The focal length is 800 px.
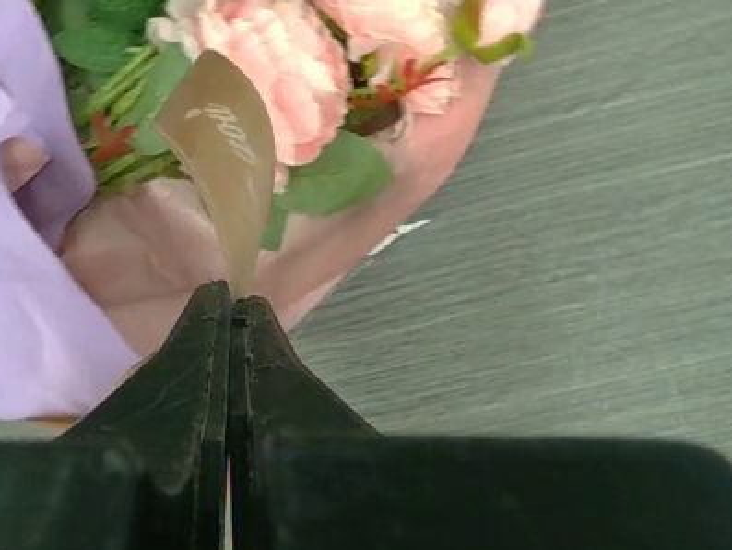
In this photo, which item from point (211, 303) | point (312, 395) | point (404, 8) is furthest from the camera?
point (404, 8)

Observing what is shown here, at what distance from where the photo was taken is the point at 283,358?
0.110 m

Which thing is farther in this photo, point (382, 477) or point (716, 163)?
point (716, 163)

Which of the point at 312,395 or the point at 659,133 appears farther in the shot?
the point at 659,133

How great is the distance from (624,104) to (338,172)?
11.0 centimetres

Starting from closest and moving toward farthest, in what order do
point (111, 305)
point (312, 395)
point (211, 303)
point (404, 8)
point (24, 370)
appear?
point (312, 395), point (211, 303), point (24, 370), point (404, 8), point (111, 305)

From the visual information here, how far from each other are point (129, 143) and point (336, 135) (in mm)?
76

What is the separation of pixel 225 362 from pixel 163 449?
31mm

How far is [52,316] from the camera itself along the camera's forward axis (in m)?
0.230

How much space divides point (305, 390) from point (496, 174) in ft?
0.748

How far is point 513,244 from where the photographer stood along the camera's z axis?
312mm

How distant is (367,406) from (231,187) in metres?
0.172

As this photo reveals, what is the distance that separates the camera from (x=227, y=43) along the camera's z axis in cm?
24.5

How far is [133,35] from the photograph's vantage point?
0.955 feet

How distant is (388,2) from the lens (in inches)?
10.45

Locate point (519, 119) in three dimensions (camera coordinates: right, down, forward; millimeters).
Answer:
(57, -60, 313)

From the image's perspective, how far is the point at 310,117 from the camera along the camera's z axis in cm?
25.5

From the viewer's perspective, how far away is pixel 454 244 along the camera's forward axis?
1.029ft

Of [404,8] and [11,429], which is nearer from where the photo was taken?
[404,8]

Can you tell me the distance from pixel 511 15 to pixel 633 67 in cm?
7.6

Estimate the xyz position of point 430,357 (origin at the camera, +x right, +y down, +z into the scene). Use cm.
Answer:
(2.3, 3.1, 31.3)

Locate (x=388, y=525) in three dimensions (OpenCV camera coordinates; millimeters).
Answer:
(1, 10, 34)

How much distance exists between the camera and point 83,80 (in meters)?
0.293
